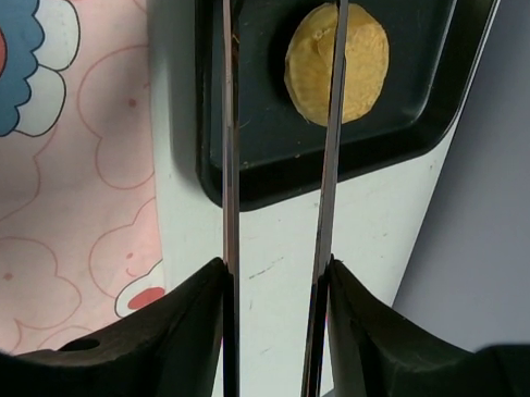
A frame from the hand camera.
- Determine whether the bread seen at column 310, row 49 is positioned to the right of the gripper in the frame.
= Yes
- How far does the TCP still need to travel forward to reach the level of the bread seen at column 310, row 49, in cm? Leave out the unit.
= 12.1
